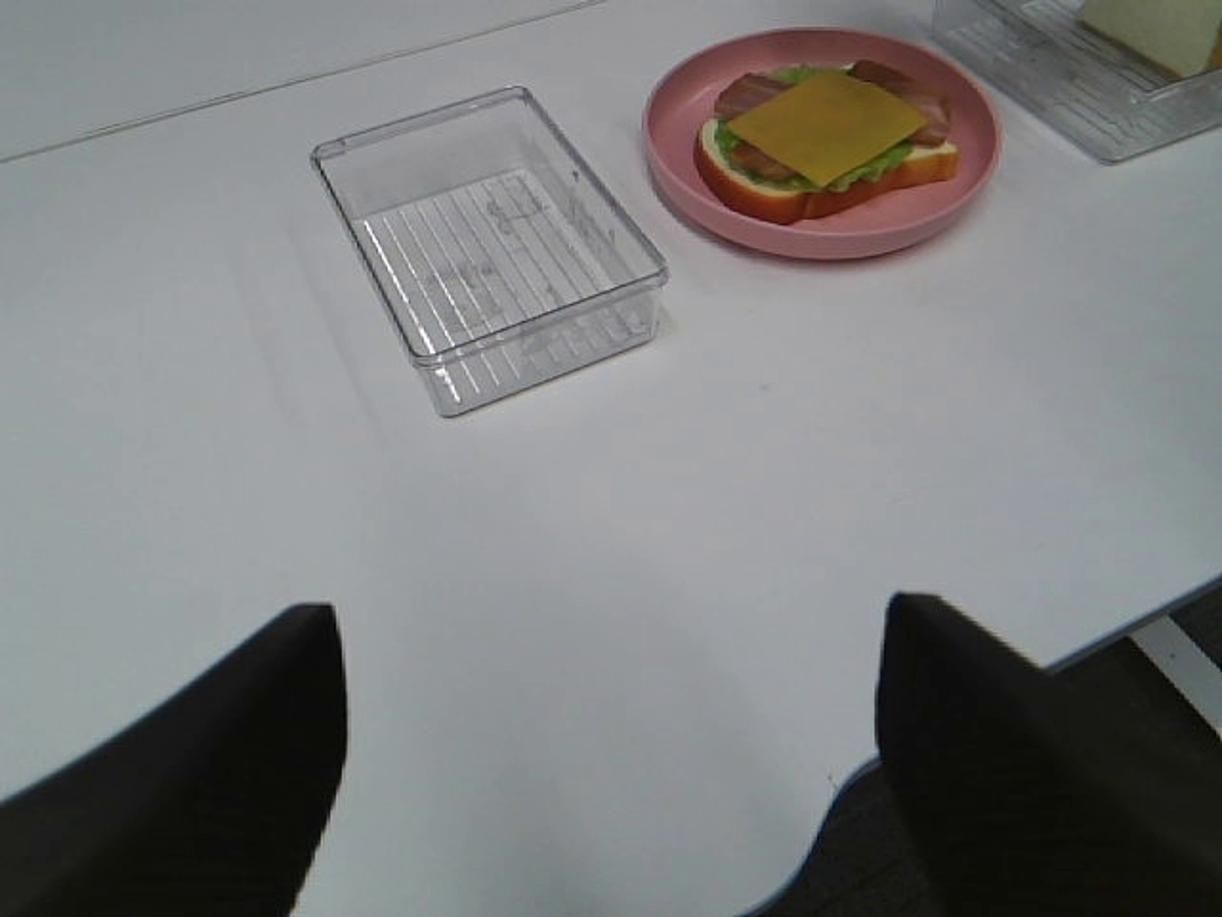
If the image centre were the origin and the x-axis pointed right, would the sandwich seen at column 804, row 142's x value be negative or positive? positive
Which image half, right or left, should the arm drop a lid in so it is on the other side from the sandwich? left
